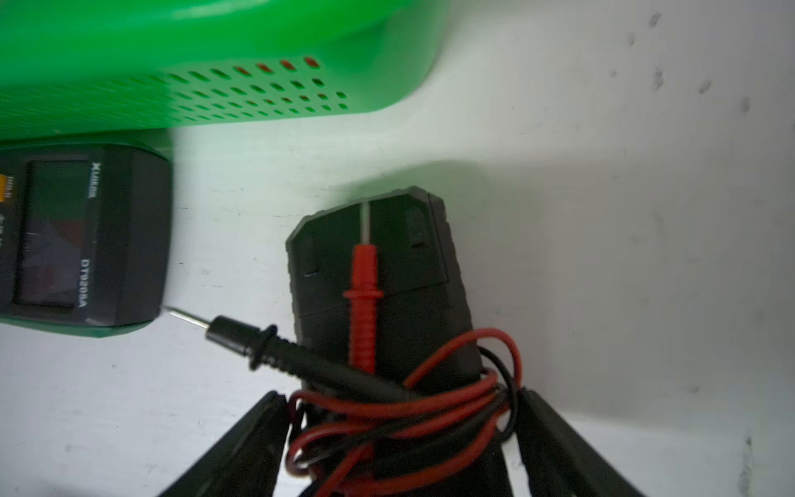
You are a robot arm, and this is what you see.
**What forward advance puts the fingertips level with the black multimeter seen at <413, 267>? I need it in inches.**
0.8

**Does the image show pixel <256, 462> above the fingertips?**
no

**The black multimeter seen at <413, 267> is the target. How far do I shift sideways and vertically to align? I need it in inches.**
0.2 to the right, 1.5 up

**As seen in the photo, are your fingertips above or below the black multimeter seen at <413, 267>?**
below

